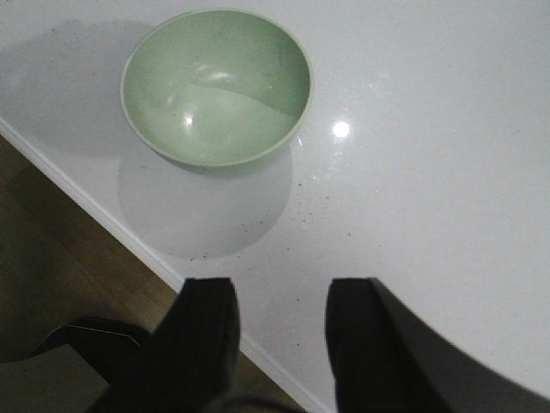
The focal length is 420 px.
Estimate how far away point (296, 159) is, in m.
0.342
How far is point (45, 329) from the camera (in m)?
0.956
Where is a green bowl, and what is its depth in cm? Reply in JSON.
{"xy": [218, 82], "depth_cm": 34.6}
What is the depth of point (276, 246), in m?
0.313
